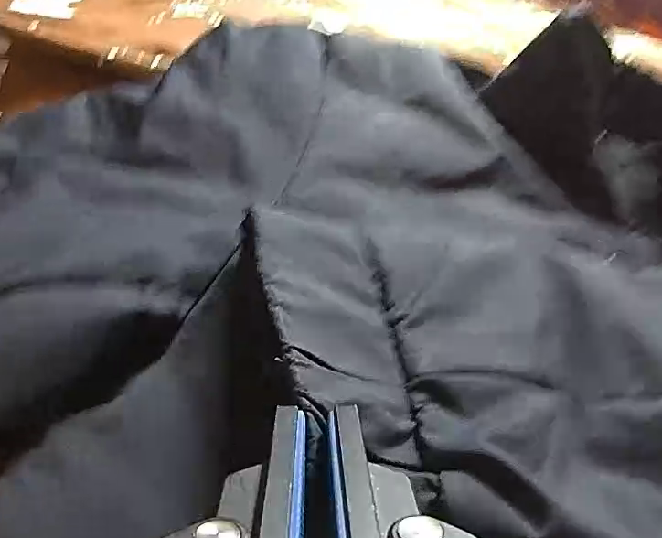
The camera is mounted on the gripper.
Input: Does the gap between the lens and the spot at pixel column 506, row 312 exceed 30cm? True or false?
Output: False.
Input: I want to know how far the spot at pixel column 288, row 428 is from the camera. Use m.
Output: 0.105m from the camera.
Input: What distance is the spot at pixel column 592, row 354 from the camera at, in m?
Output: I'd say 0.184m.
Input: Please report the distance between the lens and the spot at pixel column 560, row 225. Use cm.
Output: About 27.4cm.
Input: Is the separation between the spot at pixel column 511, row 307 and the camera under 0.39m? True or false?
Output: True.
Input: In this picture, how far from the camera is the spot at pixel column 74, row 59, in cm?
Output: Looks like 31.9cm.
